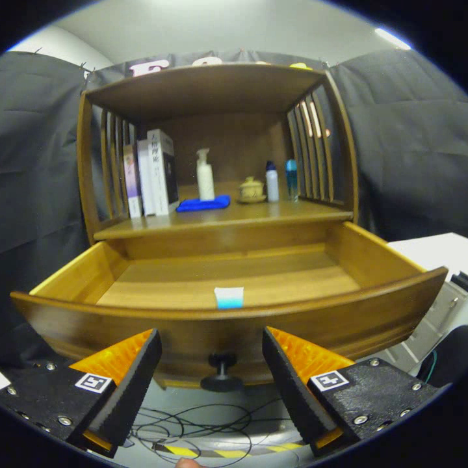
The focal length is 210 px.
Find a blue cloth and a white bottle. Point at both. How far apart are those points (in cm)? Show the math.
Blue cloth: at (190, 205), depth ~ 56.5 cm
White bottle: at (205, 168), depth ~ 56.7 cm
Difference in the image plane ~ 13.3 cm
Depth difference = 56.7 - 56.5 = 0.2 cm
Distance = sqrt(difference in the image plane**2 + depth difference**2) = sqrt(13.3**2 + 0.2**2) = 13.3 cm
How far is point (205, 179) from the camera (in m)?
0.576
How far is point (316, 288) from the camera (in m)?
0.323
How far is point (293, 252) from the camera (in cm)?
47.0
